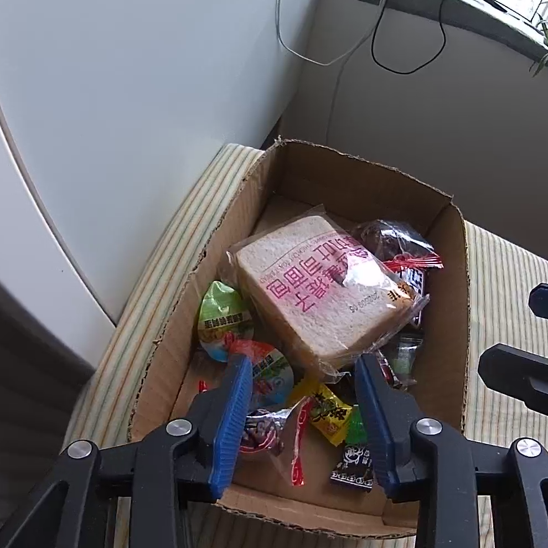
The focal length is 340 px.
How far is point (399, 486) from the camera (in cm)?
6.2
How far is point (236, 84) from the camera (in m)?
0.322
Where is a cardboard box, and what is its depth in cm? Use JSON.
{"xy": [296, 177], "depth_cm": 30.2}
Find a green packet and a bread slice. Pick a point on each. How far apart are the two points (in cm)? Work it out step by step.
Green packet: at (225, 318), depth ≈ 21.1 cm
Bread slice: at (311, 280), depth ≈ 21.0 cm
Gap across the image ≈ 6.0 cm
Depth gap = 21.1 − 21.0 = 0.1 cm
Straight-line distance = √(gap across the image² + depth gap²) = √(6.0² + 0.1²) = 6.0 cm
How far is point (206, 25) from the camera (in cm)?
20.1
